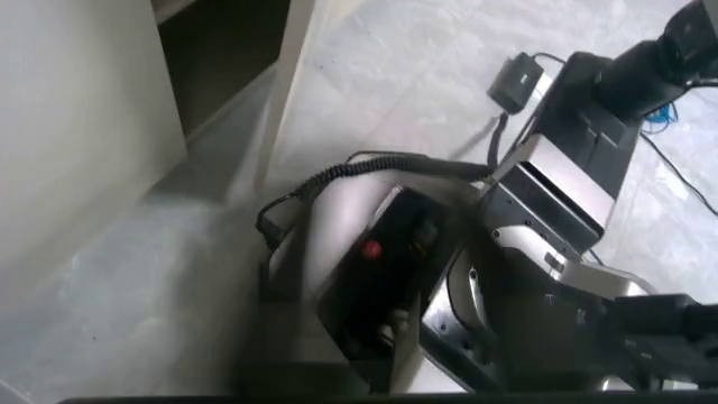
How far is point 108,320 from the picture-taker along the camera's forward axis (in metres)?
0.612

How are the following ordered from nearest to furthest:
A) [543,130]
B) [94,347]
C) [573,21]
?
1. [543,130]
2. [94,347]
3. [573,21]

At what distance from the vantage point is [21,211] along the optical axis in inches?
14.17

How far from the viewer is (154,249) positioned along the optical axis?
0.665 meters

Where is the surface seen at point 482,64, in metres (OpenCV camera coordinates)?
(0.383, -0.434, 1.106)

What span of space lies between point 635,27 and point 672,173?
57.7 cm

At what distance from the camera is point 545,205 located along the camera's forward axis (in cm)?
40.5

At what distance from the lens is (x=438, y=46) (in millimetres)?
1029

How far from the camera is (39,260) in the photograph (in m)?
0.469

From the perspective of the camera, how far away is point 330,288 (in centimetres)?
54.8

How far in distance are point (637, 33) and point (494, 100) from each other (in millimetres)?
761

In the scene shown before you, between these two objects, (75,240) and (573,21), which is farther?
(573,21)

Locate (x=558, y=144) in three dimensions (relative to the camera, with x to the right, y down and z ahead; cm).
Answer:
(24.7, -7.7, 44.4)

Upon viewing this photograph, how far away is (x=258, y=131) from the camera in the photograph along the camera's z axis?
0.788m

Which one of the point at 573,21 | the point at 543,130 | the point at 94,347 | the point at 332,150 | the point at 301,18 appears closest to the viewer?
the point at 301,18

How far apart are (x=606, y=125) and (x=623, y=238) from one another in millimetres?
794

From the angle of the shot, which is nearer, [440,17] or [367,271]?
[367,271]

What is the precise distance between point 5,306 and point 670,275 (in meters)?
1.588

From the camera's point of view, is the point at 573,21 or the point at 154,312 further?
the point at 573,21

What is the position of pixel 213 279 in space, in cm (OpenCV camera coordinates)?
(-27.6, 14.1, 69.7)

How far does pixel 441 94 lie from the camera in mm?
1010

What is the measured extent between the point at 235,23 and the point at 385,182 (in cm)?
43.5

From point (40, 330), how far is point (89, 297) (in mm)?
75
